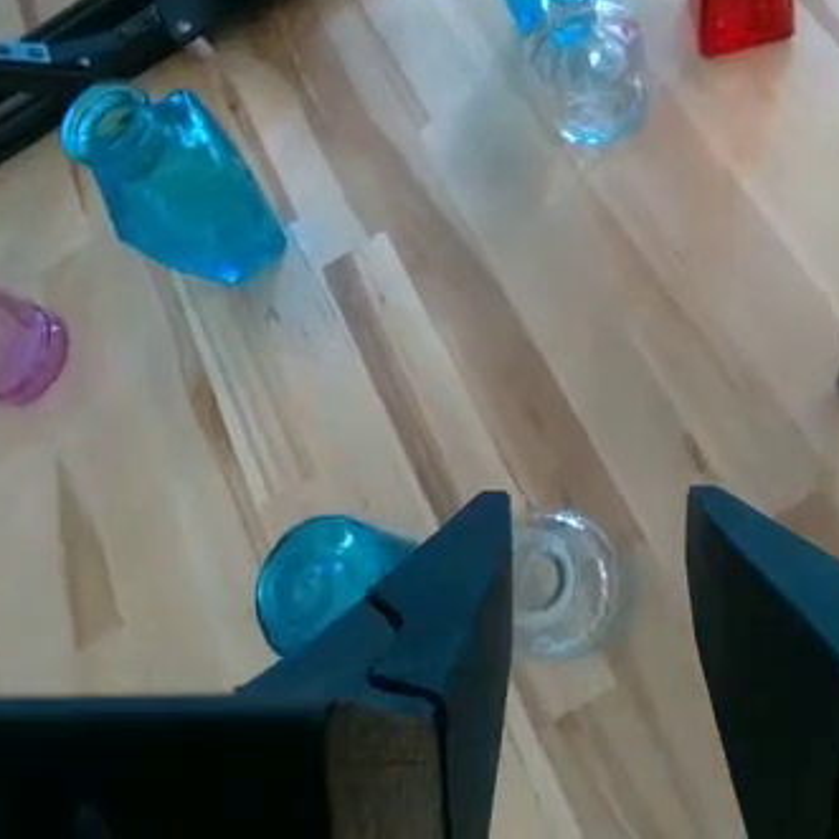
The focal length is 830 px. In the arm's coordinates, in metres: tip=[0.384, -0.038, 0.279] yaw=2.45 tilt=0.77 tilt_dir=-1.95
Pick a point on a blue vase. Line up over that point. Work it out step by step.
Blue vase: pixel (183, 193)
Spot straight below the gripper: (729, 644)
Offset right in the picture: about -0.246 m
Offset up in the picture: about 0.212 m
Picture right, in the arm's axes = (cos(yaw), sin(yaw)) = (cos(2.45), sin(2.45)) = (-0.770, 0.638)
Picture up, in the arm's axes = (-sin(yaw), cos(yaw)) = (-0.638, -0.770)
Move = offset right * picture right + offset up * picture up = -0.246 * (-0.770, 0.638) + 0.212 * (-0.638, -0.770) = (0.054, -0.320) m
New position = tip + move = (0.384, -0.038) + (0.054, -0.320) = (0.438, -0.358) m
Distance to move = sqrt(0.054^2 + (-0.320)^2) = 0.325 m
Already lined up (within 0.02 m)? 0.325 >= 0.02, so no
